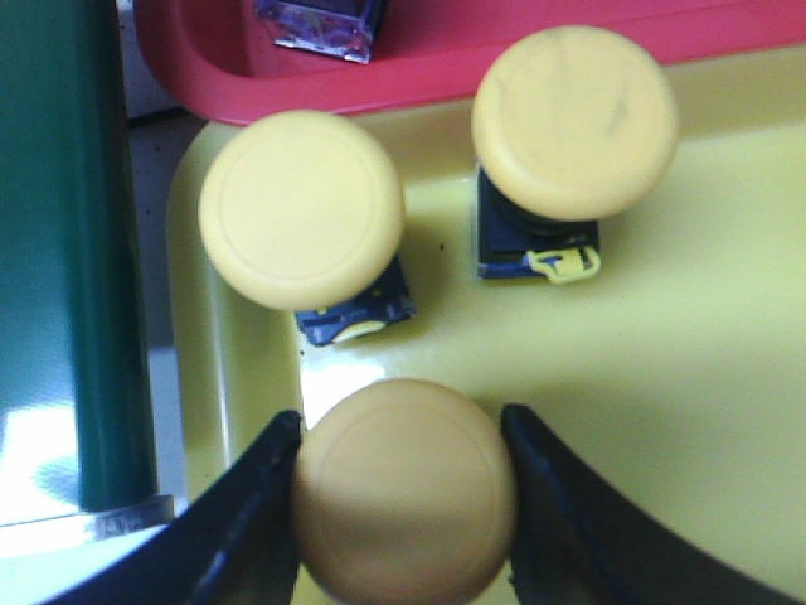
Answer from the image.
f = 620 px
Input: Which way is the red tray at pixel column 208, row 51 from the fingertips, left or right, and how far? Tell me briefly.
Output: Just about 58 mm to the left.
Input: Which way is the yellow button at pixel column 300, row 207 from the fingertips, left or right, and how far? Tell me briefly.
Output: Just about 21 mm to the left.
Input: Which way is the yellow tray at pixel column 661, row 364 from the fingertips, left or right, and how far? Tell me briefly.
Output: Just about 73 mm to the right.
Input: Would the red tray at pixel column 208, row 51 remain out ahead of the end effector after it moves 42 mm forward? True or false?
Output: True.
Input: wrist camera: gripper needs up or down to point at the yellow button at pixel column 300, row 207? Tell me briefly.
Output: Looks like up.
Input: in gripper-cam coordinates, is the red tray at pixel column 208, row 51 an up move or a down move? Tell me briefly.
Output: Looks like up.
